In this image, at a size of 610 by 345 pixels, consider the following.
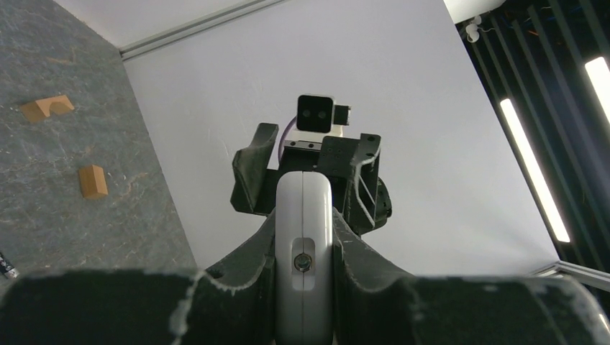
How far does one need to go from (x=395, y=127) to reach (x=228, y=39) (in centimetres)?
54.9

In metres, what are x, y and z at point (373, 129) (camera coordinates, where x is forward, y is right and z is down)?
(0.886, 0.182, -0.123)

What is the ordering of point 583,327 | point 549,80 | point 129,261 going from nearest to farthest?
point 583,327
point 129,261
point 549,80

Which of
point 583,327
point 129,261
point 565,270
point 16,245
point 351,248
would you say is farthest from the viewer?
point 565,270

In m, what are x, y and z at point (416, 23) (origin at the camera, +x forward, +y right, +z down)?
(0.905, 0.315, -0.440)

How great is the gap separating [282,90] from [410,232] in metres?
0.54

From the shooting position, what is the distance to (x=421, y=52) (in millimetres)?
901

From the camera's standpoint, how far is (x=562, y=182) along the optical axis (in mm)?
2171

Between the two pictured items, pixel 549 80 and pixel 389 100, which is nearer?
pixel 389 100

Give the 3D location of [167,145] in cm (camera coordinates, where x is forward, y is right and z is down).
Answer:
(87.0, -40.2, -7.6)

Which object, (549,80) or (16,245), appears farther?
(549,80)

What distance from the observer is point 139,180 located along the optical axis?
26.76 inches

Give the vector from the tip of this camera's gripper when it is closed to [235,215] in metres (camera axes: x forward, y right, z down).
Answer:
(0.715, -0.205, 0.101)

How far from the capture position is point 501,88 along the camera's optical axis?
7.906 ft

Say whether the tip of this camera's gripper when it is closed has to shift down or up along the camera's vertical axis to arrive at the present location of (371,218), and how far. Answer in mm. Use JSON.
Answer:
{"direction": "down", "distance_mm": 21}

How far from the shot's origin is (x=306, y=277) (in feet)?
0.28

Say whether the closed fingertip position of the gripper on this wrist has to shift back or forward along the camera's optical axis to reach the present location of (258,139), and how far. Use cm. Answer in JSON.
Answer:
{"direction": "forward", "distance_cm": 15.9}

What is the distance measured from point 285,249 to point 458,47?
39.63 inches

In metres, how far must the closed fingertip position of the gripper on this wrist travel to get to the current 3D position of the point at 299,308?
0.07

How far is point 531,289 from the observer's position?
34 mm

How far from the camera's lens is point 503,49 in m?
2.21

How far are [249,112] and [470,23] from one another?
2.12 metres

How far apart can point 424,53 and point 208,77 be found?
0.63 m

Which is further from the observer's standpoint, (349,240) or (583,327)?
(349,240)

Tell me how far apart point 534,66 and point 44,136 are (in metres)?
2.54

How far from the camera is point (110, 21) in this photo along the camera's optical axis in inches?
30.28

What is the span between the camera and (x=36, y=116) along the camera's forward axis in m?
0.44
